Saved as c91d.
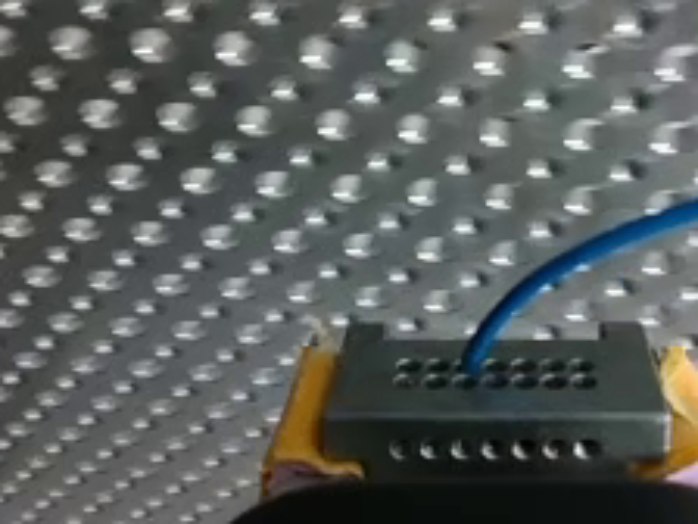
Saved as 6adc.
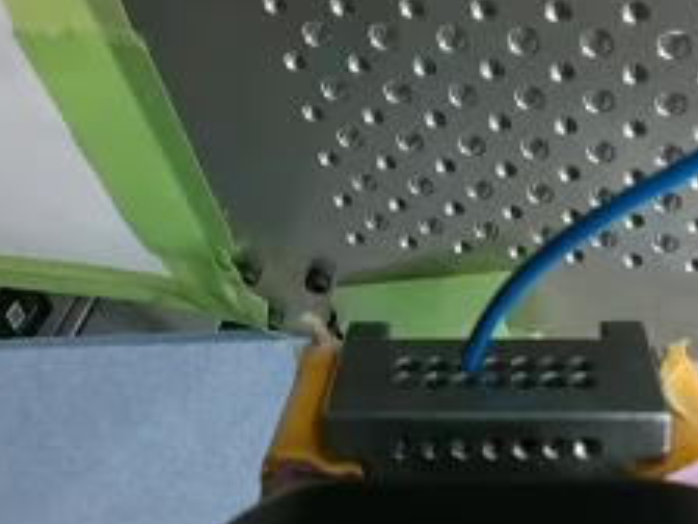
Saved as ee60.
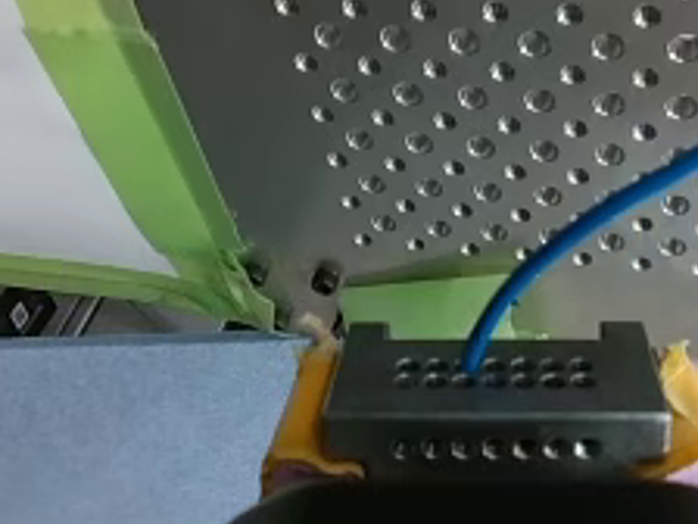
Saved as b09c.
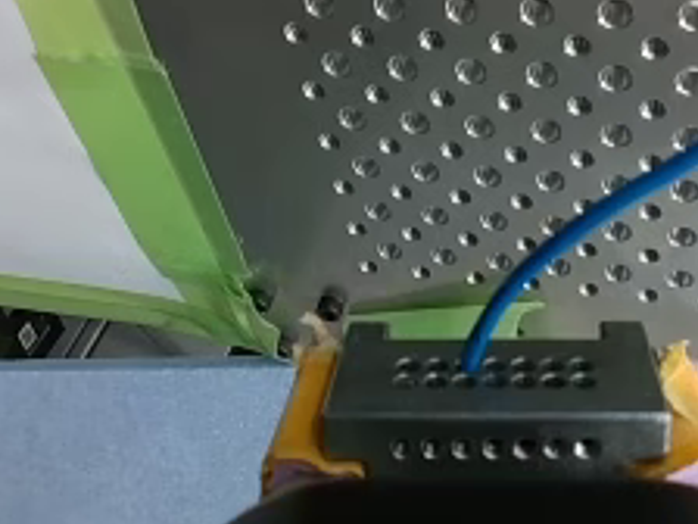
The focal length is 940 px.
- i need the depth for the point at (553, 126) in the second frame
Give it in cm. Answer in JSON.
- {"estimate_cm": 27.5}
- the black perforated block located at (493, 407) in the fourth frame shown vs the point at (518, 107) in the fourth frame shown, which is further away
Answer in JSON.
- {"estimate": "point at (518, 107) in the fourth frame shown"}
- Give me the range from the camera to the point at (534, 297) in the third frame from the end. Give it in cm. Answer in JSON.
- {"estimate_cm": 34.4}
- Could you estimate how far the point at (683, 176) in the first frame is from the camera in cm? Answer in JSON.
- {"estimate_cm": 21.8}
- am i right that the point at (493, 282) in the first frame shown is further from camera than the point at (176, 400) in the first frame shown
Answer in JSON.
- {"estimate": false}
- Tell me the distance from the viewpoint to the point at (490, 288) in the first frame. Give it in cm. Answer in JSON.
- {"estimate_cm": 25.9}
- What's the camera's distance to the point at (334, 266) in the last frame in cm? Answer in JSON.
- {"estimate_cm": 35.2}
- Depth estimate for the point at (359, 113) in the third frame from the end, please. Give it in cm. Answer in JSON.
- {"estimate_cm": 29.6}
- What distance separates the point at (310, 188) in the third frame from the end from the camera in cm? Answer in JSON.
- {"estimate_cm": 33.2}
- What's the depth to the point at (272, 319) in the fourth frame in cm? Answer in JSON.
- {"estimate_cm": 39.3}
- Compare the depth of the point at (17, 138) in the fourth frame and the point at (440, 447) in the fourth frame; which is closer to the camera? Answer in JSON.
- {"estimate": "point at (440, 447) in the fourth frame"}
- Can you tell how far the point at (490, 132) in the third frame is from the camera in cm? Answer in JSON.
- {"estimate_cm": 28.5}
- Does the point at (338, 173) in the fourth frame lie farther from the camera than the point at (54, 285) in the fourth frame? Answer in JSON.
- {"estimate": false}
